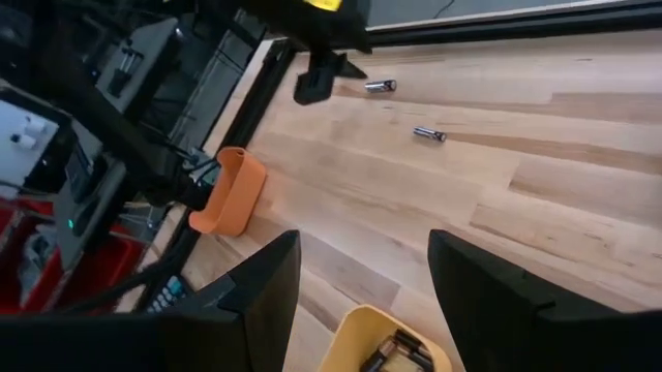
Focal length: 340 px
claw alignment to the battery at pixel <385, 86> ... right 5.9 centimetres and up 2.1 centimetres
measured depth of the battery at pixel <385, 86> ... 49.3 centimetres
